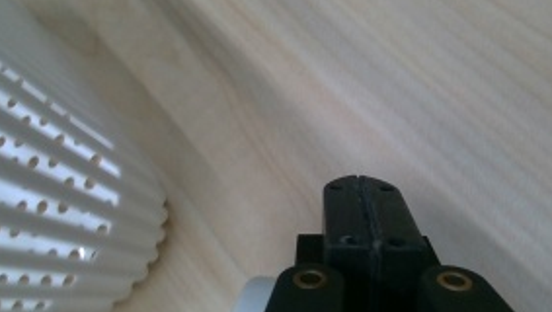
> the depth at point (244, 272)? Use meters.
Around 0.130 meters
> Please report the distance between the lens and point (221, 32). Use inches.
Around 6.6 inches
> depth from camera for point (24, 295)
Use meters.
Around 0.096 meters
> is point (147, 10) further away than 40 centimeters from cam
No
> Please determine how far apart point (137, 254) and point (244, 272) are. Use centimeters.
Around 3.1 centimeters
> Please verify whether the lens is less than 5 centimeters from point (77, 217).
No
